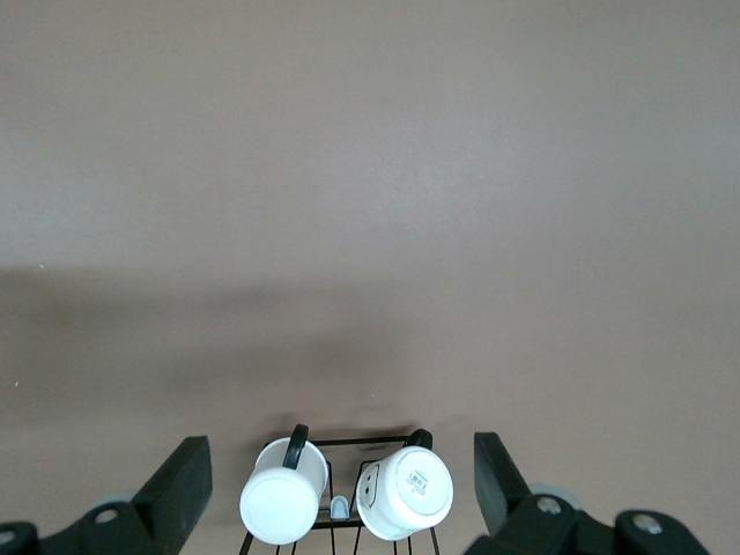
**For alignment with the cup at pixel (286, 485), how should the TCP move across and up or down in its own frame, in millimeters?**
left: 81 mm, then down: 202 mm

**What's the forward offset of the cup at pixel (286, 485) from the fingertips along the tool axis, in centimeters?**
30.3 cm

